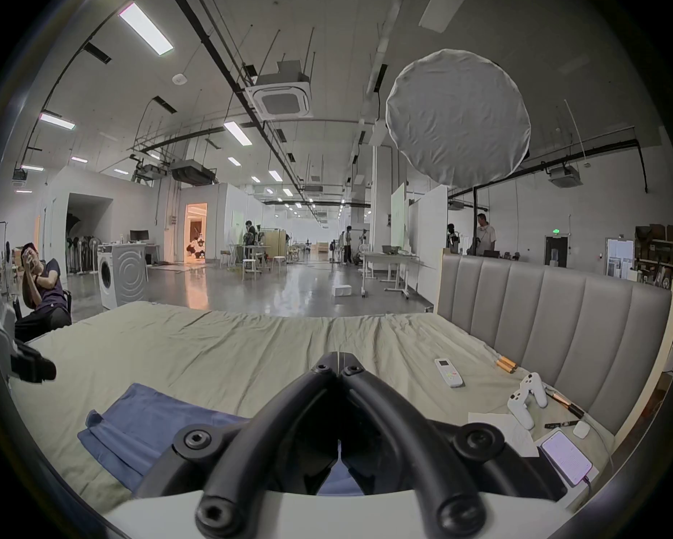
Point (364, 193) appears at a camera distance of 728 cm.
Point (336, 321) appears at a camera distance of 100 cm.
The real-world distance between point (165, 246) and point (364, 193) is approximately 756 cm.
